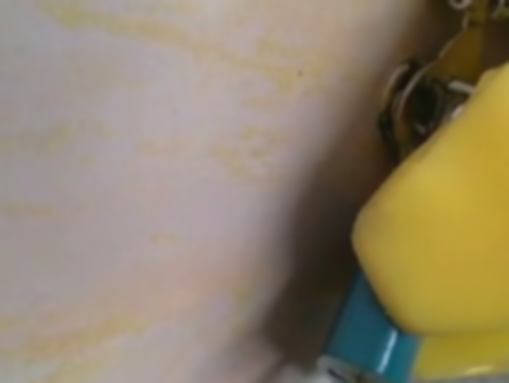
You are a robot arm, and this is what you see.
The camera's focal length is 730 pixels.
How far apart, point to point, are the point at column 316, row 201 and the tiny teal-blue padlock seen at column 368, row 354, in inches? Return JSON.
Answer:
{"value_in": 0.8}
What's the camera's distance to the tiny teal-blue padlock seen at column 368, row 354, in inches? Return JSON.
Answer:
{"value_in": 3.2}
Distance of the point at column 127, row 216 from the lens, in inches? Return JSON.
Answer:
{"value_in": 2.6}
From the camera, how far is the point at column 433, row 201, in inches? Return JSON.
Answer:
{"value_in": 3.0}
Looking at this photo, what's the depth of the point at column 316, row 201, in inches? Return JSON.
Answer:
{"value_in": 3.5}
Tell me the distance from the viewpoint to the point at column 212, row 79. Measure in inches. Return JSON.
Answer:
{"value_in": 2.6}
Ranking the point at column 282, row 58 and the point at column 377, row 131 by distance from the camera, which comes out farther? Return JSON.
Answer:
{"value": "point at column 377, row 131"}
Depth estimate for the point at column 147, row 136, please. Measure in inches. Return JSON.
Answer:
{"value_in": 2.5}
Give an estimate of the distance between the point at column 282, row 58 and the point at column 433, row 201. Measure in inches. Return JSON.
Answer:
{"value_in": 0.8}
